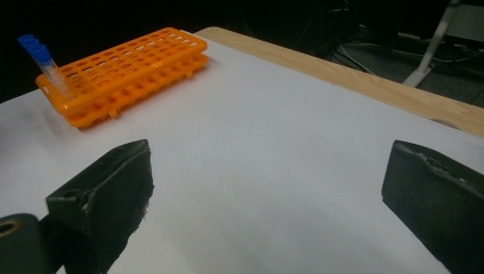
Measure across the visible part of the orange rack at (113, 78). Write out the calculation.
Physical span ~ 23.3 cm
Edges: (53, 105), (205, 47)
Span in the image = sqrt((205 - 53)**2 + (105 - 47)**2) = 163 px
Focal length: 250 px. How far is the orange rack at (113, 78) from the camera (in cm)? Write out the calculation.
Distance from the camera = focal length * physical span / span in the image = 250 * 23.3 / 163 = 35.7 cm
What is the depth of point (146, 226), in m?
0.24
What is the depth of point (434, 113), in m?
0.35
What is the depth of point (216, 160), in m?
0.29
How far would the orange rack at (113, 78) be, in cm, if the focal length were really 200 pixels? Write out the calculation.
Distance from the camera = focal length * physical span / span in the image = 200 * 23.3 / 163 = 28.6 cm
